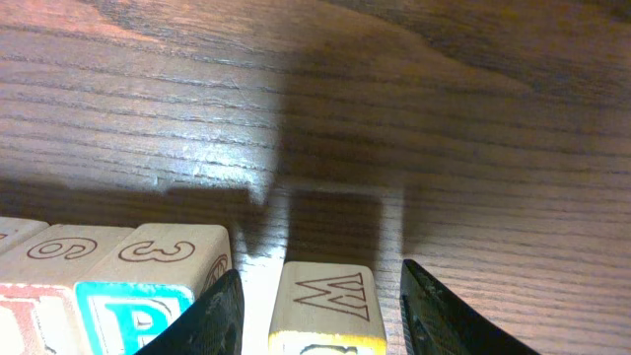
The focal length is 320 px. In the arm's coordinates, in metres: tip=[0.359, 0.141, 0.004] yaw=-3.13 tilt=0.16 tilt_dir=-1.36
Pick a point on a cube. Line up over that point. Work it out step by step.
Cube: at (327, 312)
Going straight down, the gripper lands at: (311, 293)
Offset right in the image ≈ 0.005 m
Offset up in the image ≈ 0.002 m
Image right, in the arm's axes = (cos(yaw), sin(yaw)) = (cos(-3.13), sin(-3.13)) = (-1.000, -0.012)
Image up, in the arm's axes = (-sin(yaw), cos(yaw)) = (0.012, -1.000)
Move = offset right × image right + offset up × image up = 0.005 × (-1.000, -0.012) + 0.002 × (0.012, -1.000) = (-0.005, -0.002) m
New position = tip + move = (0.359, 0.141) + (-0.005, -0.002) = (0.354, 0.139) m
Distance to move = √((-0.005)² + (-0.002)²) = 0.005 m
Lined up already (within 0.02 m)? 0.005 < 0.02, so yes
